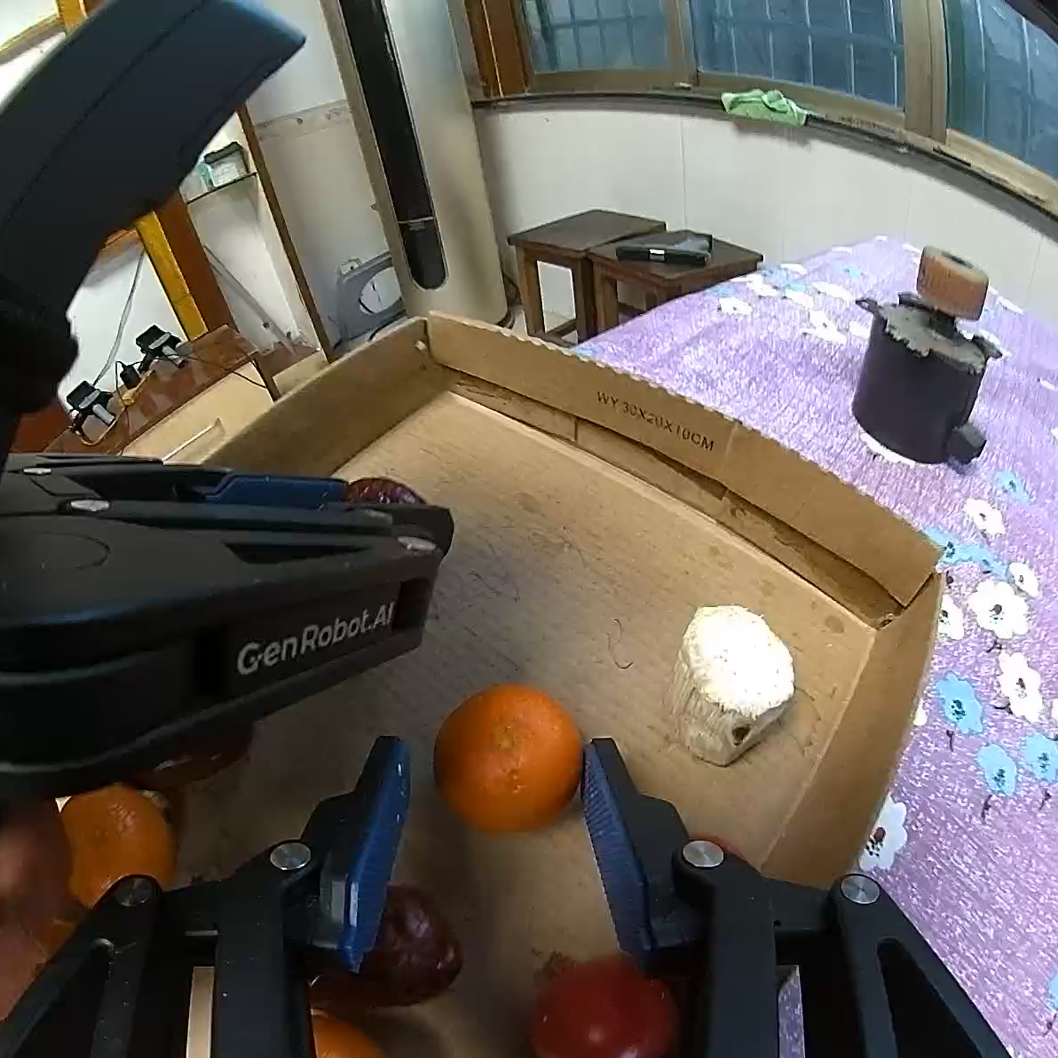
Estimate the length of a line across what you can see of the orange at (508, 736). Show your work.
Actual span ≈ 3.4 cm
Endpoints: (501, 834), (512, 683)
Span in the image = √((512 - 501)² + (834 - 683)²) = 151 px
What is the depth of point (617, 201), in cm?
120.4
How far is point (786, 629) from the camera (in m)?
0.145
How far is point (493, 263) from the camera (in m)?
1.565
